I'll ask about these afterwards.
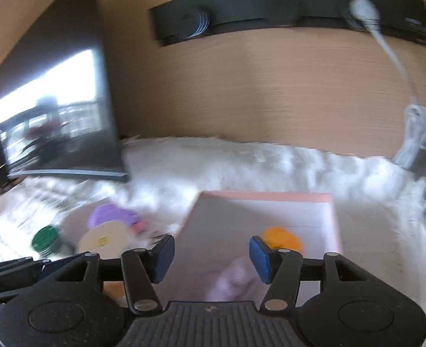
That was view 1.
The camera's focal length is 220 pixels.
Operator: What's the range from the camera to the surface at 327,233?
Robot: 27.2 cm
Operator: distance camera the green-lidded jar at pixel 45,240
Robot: 27.6 cm
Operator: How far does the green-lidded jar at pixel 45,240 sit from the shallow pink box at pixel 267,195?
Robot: 36.5 cm
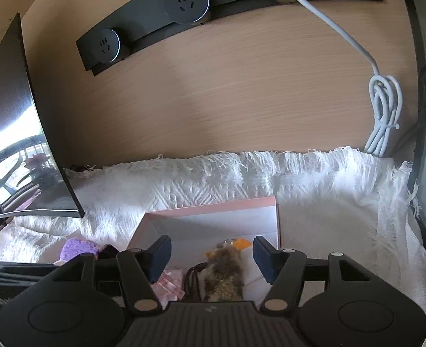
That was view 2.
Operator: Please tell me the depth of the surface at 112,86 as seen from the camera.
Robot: 35.9 cm
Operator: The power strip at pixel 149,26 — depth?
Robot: 26.6 cm
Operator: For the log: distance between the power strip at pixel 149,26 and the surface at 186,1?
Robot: 7.2 cm
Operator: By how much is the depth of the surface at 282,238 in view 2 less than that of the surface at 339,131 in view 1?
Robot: 5.3 cm
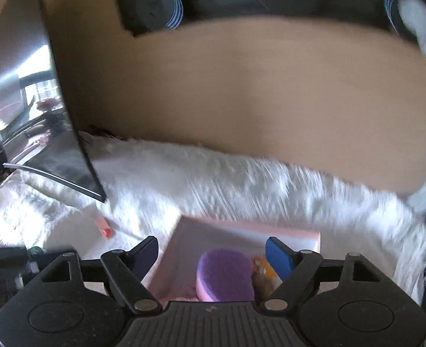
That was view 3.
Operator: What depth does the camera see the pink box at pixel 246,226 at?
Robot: 28.5 cm
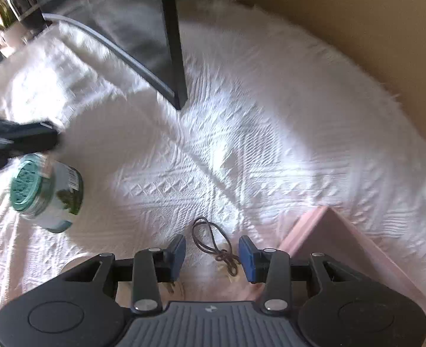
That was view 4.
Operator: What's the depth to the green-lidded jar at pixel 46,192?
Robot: 17.4 cm
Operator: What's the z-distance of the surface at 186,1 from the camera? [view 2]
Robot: 22.7 cm
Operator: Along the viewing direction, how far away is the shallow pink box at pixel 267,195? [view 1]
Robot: 31.2 cm
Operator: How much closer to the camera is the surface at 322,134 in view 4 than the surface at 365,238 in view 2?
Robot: 6.1 cm
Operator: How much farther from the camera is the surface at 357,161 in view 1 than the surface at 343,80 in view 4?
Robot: 19.0 cm
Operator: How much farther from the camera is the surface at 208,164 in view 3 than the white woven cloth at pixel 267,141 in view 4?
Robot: 13.1 cm
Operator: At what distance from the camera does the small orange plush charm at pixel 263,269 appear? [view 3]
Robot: 28.4 cm
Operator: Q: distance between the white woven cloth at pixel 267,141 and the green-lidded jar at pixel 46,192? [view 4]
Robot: 22.4 cm
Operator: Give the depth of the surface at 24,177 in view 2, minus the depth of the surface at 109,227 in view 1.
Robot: 13.3 cm
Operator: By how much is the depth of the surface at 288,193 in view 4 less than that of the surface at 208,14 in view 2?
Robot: 3.4 cm
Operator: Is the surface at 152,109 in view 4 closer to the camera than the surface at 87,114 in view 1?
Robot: yes
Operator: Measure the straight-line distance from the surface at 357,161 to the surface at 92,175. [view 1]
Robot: 51.1 cm
